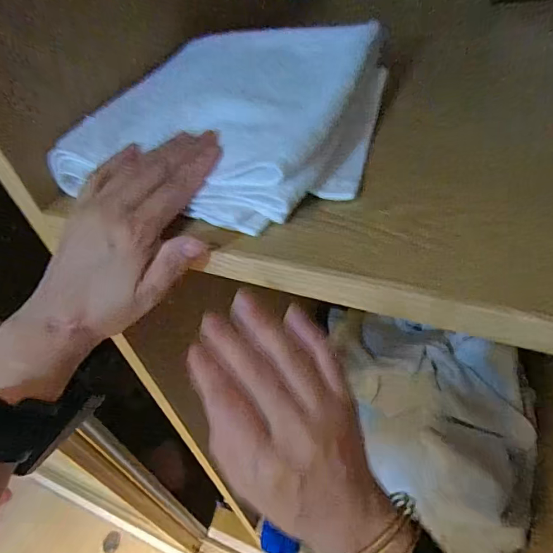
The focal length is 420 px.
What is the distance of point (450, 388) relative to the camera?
740 mm

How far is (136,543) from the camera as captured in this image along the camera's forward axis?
1331 mm

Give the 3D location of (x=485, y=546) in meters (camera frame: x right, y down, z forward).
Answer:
(0.322, 0.417, 0.652)

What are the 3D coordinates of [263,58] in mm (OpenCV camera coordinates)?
(-10, -171, 331)

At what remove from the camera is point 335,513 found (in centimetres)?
21.5

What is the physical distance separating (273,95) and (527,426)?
657mm

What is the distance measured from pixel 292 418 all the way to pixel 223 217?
122 millimetres

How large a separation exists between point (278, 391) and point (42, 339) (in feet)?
0.45

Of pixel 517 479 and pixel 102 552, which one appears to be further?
pixel 102 552

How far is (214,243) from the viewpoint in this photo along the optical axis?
25.1 cm

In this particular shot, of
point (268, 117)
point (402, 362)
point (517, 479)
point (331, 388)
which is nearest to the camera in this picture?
point (331, 388)

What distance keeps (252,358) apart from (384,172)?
15.4 centimetres

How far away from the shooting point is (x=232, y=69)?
1.073 feet

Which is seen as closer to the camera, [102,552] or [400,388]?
[400,388]

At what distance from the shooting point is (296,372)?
0.692 feet

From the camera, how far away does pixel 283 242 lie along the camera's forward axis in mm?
243

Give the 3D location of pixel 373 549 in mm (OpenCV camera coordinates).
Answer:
(51, 144, 223)

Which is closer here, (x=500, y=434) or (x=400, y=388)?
(x=500, y=434)

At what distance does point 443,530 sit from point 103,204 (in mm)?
712

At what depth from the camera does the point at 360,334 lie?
841 mm

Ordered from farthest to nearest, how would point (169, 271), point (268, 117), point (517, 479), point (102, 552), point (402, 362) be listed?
point (102, 552) > point (402, 362) > point (517, 479) > point (268, 117) > point (169, 271)

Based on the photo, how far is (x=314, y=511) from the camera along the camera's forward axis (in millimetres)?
210

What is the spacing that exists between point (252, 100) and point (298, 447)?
0.23 m
